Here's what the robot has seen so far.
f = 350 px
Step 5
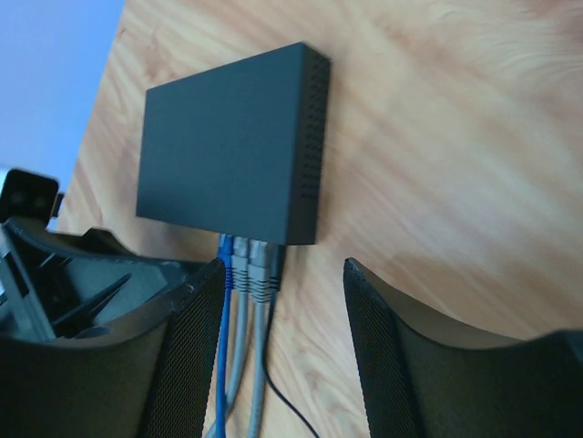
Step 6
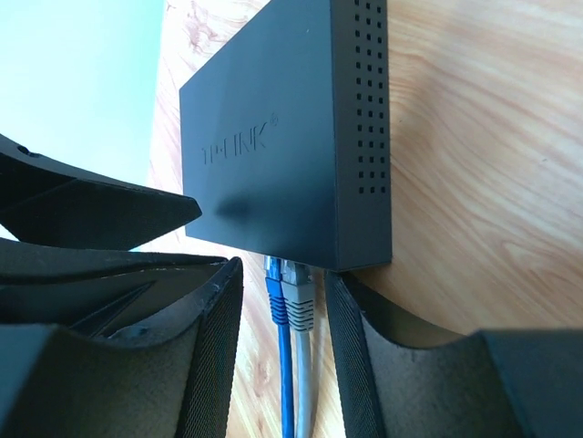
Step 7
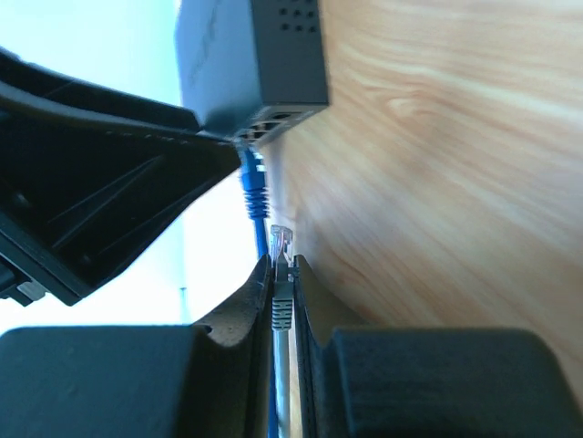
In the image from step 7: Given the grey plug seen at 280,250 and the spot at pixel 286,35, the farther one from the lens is the grey plug seen at 280,250.
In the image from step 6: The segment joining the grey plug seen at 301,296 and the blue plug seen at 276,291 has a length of 0.015 m.
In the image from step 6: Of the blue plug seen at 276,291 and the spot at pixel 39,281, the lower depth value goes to the spot at pixel 39,281.
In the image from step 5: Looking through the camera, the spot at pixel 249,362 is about 0.219 m away.
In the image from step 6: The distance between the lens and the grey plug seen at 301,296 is 0.148 m.
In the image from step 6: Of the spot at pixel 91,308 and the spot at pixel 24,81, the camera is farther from the spot at pixel 24,81.
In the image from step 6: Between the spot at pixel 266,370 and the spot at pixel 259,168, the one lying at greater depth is the spot at pixel 266,370.
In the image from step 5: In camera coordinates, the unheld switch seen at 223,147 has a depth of 0.204 m.
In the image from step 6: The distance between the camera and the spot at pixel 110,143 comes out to 0.451 m.
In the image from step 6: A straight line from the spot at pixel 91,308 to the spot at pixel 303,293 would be 0.081 m long.
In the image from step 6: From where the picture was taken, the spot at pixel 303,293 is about 0.148 m away.
